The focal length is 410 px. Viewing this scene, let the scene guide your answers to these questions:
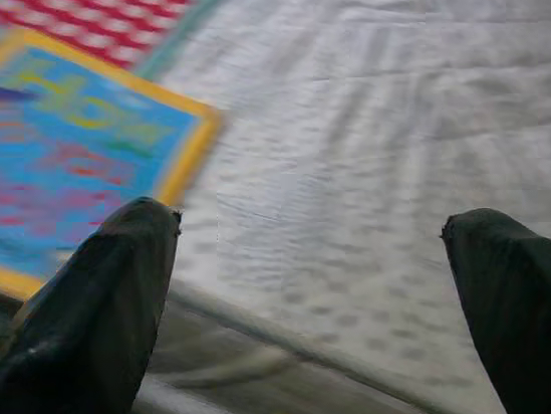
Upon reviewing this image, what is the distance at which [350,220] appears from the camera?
28.2 centimetres

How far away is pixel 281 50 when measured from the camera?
389 millimetres

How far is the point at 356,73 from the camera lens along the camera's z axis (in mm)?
397

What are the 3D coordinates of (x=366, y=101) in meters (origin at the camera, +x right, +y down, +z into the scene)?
(0.083, -0.095, 0.373)

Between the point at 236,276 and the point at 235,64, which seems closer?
the point at 236,276

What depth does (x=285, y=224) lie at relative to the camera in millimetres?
267

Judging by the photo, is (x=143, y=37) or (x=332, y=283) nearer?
(x=332, y=283)

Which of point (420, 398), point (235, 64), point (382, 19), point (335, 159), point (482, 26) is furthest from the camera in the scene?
point (482, 26)

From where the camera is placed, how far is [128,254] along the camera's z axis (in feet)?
0.225

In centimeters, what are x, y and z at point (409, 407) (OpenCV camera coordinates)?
(7.1, 10.5, 21.6)

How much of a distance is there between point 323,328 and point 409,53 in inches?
13.54

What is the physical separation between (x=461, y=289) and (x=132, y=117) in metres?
0.246

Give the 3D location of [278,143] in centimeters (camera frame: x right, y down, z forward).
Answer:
(0.2, -4.8, 31.3)

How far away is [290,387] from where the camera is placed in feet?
0.726

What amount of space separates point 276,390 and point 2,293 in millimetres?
142

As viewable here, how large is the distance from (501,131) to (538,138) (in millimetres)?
44

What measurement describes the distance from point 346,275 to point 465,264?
0.167m

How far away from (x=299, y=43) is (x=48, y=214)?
28.8cm

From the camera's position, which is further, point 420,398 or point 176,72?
point 176,72

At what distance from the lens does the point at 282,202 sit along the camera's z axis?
278 mm

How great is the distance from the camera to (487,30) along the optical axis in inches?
21.31

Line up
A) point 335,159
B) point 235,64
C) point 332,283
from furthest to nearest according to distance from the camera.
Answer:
point 235,64
point 335,159
point 332,283

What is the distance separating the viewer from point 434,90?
16.30 inches
